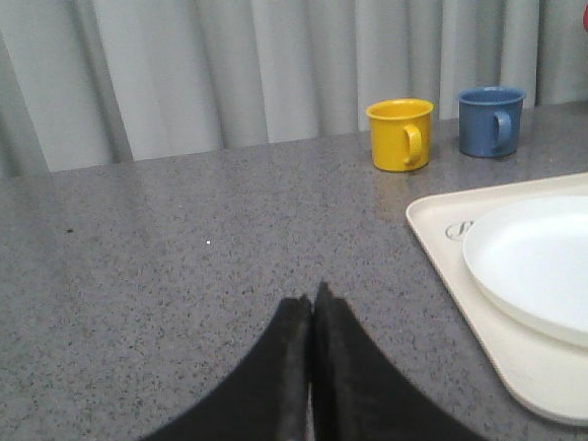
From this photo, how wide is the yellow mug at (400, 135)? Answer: 6.7 cm
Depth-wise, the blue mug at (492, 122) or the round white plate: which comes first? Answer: the round white plate
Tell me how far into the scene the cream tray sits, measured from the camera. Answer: 28.8 cm
